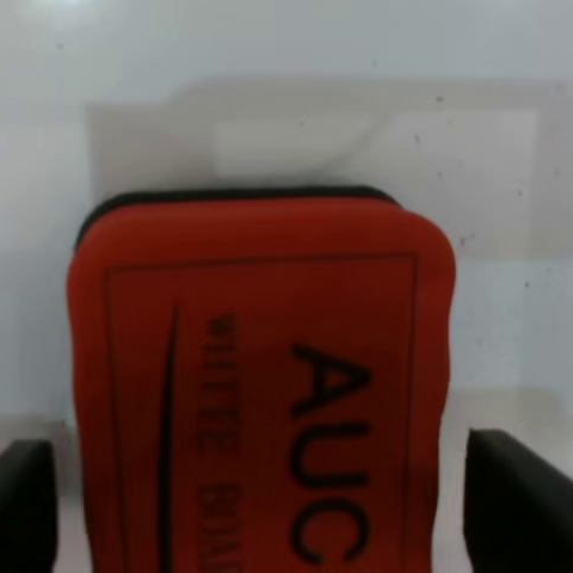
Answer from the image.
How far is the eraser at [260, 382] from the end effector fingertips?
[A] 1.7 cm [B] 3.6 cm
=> A
